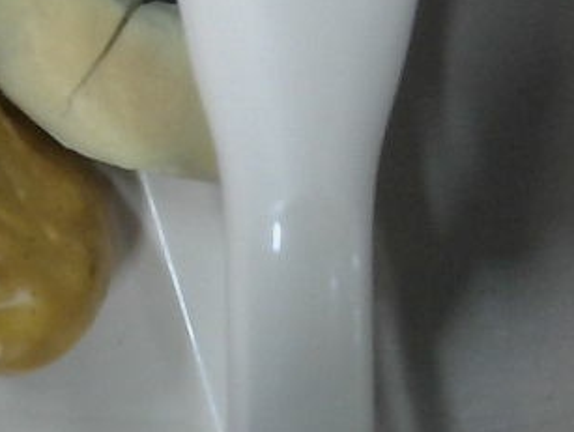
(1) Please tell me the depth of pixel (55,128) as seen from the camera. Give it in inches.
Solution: 6.5 in.
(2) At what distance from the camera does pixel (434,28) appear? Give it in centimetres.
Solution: 17.6 cm.
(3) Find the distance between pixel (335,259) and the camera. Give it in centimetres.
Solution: 13.3 cm.
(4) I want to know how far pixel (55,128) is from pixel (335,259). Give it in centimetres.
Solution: 6.6 cm.
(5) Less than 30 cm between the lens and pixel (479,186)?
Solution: Yes.
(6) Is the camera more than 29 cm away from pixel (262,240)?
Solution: No.
